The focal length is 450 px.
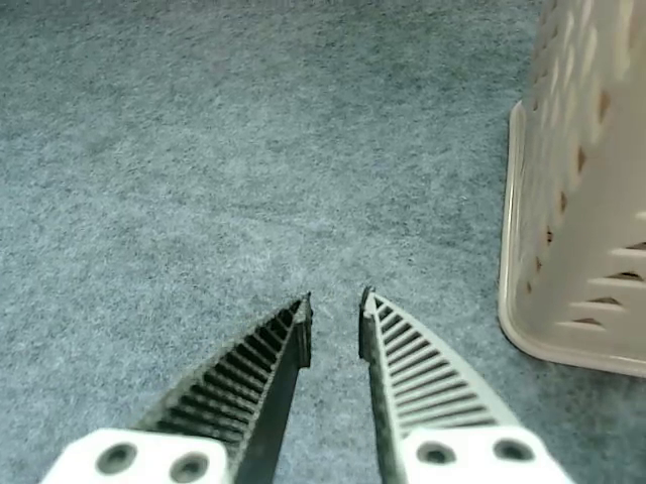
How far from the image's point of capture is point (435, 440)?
72 mm

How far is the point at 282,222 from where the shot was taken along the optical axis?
23.1 cm

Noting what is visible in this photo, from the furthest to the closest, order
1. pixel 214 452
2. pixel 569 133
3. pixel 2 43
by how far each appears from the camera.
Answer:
pixel 2 43 → pixel 569 133 → pixel 214 452

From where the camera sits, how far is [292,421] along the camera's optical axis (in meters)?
0.178

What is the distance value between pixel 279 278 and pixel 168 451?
142 millimetres

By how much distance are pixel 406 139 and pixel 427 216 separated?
52mm

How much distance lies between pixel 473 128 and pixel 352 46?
106 millimetres

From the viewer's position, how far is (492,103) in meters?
0.251

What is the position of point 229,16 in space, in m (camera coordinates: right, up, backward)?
(-0.070, 0.170, -0.344)

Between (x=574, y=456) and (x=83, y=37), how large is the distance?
41.7 cm

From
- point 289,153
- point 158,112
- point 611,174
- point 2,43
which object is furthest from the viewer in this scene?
point 2,43

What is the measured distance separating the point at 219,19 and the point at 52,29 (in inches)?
5.94

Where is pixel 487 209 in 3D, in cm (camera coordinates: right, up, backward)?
(7.7, 1.6, -21.5)

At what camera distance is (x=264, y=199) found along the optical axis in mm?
242

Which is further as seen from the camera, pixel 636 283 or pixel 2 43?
pixel 2 43

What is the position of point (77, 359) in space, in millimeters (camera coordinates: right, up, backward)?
(-112, -53, -209)

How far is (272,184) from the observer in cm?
24.7

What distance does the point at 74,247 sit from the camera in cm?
24.5

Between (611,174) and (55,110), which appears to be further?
(55,110)

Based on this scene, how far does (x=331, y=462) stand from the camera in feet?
0.550

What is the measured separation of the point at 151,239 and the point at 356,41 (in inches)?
7.19

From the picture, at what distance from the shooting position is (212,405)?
8.8 cm

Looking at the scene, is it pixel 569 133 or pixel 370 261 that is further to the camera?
pixel 370 261
